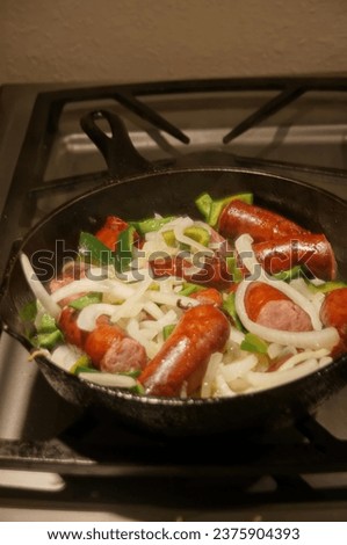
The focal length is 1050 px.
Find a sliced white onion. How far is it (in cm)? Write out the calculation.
Position in the image: (283, 335)
Opposite edges: (236, 309), (331, 348)
Span in the image = sqrt((331 - 236)^2 + (348 - 309)^2) = 103 px
Physical span ≈ 7.5 cm
Depth = focal length * physical span / span in the image = 1050 * 7.5 / 103 = 76.5 cm
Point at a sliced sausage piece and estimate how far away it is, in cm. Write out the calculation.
Position in the image: (187, 351)
Opposite edges: (151, 394), (221, 311)
Span in the image = sqrt((221 - 151)^2 + (394 - 311)^2) = 109 px
Physical span ≈ 7.7 cm
Depth = focal length * physical span / span in the image = 1050 * 7.7 / 109 = 74.2 cm
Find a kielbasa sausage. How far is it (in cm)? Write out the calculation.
Position in the image: (103, 343)
Opposite edges: (59, 319), (144, 365)
Span in the image = sqrt((144 - 59)^2 + (365 - 319)^2) = 97 px
Physical span ≈ 7.0 cm
Depth = focal length * physical span / span in the image = 1050 * 7.0 / 97 = 75.8 cm
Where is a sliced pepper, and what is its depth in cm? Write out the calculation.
Position in the image: (218, 205)
Opposite edges: (199, 210), (252, 195)
Span in the image = sqrt((252 - 199)^2 + (210 - 195)^2) = 55 px
Physical span ≈ 4.8 cm
Depth = focal length * physical span / span in the image = 1050 * 4.8 / 55 = 91.6 cm
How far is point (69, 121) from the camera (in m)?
1.076
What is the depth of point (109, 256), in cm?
87.6
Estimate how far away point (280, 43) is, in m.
1.073
